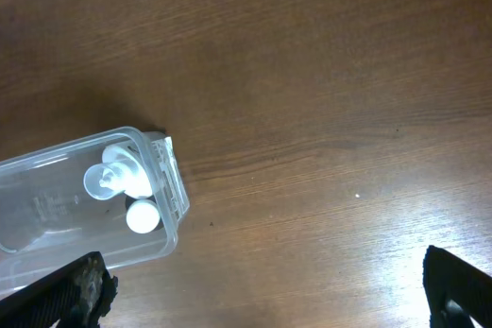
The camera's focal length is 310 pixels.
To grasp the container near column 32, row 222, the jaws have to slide left.
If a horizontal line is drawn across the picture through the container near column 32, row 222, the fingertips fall below it.
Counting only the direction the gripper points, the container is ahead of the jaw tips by 270 mm.
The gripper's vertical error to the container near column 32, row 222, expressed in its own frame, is 186 mm down.
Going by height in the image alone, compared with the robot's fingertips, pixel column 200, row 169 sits higher.
